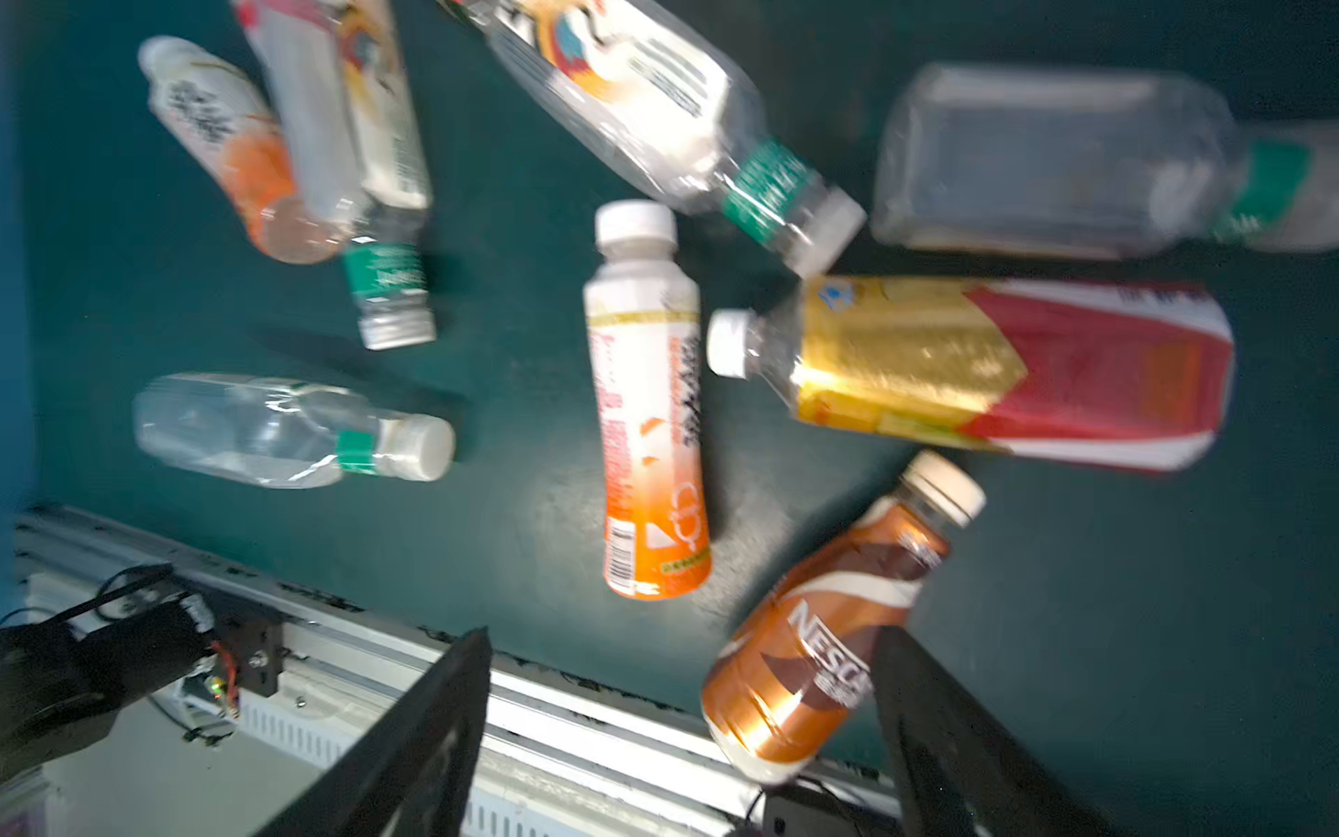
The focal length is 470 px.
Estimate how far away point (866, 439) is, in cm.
24.9
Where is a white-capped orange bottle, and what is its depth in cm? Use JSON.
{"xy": [644, 309], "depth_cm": 22.3}
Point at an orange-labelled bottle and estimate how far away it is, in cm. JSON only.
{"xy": [788, 678], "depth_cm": 21.2}
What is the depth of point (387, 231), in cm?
29.0
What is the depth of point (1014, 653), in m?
0.236
